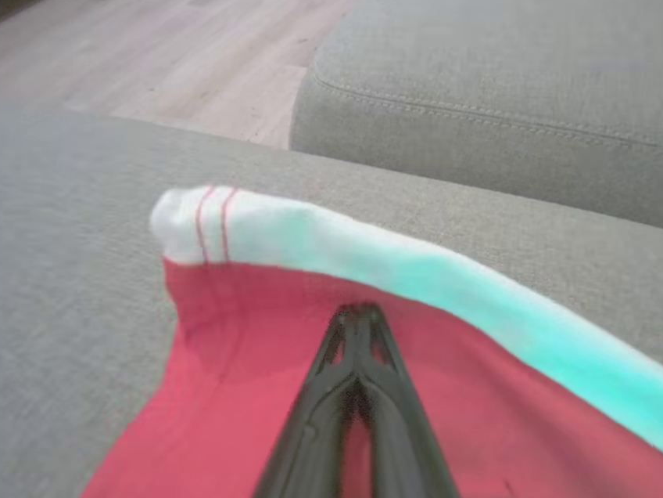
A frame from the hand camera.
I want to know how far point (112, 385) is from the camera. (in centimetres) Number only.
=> 13.1
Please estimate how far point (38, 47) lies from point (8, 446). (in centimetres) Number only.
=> 175.8
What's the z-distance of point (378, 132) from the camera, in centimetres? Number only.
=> 34.5
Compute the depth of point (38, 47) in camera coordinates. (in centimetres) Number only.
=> 141.8
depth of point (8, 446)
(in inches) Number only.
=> 4.7
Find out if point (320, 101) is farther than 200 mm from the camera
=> Yes
